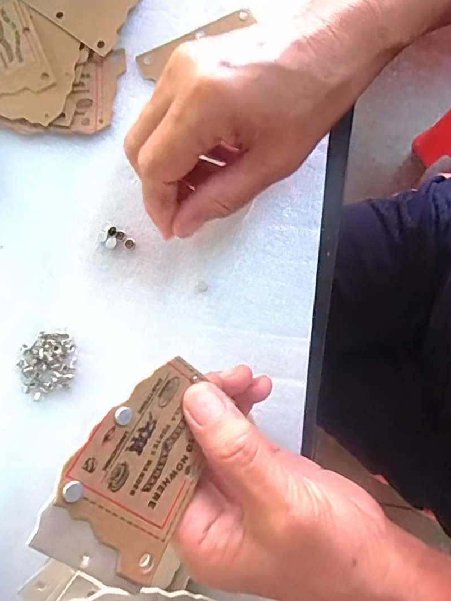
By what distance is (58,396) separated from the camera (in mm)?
267

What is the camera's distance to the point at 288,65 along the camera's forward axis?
18.1cm

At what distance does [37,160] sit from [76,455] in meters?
0.19

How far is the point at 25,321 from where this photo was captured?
0.27 m

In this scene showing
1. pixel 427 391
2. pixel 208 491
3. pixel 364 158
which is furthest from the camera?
pixel 364 158

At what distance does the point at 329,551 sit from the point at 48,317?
0.20 m

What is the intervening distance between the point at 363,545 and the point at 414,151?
0.99 meters

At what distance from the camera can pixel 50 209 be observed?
0.920ft

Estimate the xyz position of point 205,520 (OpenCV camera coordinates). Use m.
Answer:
(-0.008, 0.092, 0.195)

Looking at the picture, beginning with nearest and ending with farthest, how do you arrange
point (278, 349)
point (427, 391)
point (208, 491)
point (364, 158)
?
point (208, 491) → point (278, 349) → point (427, 391) → point (364, 158)

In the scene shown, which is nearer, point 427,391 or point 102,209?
point 102,209

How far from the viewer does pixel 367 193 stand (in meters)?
1.07

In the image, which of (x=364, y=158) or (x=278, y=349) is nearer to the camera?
(x=278, y=349)

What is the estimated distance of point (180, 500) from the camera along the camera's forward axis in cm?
19.5

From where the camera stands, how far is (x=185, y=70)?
18.2 centimetres

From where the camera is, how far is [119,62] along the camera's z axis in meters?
0.28

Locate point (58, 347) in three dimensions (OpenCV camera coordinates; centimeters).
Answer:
(-9.8, 2.7, 26.6)

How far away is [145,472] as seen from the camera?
0.608 ft

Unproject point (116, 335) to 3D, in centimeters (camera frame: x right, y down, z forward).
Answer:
(-6.4, 2.0, 26.8)

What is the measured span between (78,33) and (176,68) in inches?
5.41

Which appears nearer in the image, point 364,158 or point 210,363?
point 210,363

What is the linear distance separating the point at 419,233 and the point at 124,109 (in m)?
0.28

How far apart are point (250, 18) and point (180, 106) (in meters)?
0.13
